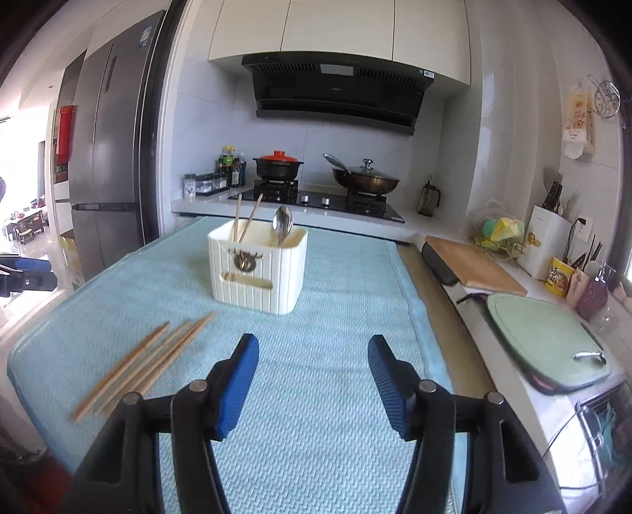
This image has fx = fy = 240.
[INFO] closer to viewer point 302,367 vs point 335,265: point 302,367
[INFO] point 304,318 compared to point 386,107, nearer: point 304,318
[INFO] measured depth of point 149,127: 70.0 cm
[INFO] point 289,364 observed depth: 32.3 cm
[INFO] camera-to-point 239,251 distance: 37.1 cm
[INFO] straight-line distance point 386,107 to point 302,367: 124.6 cm
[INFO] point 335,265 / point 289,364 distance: 35.0 cm
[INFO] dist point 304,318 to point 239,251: 16.0 cm
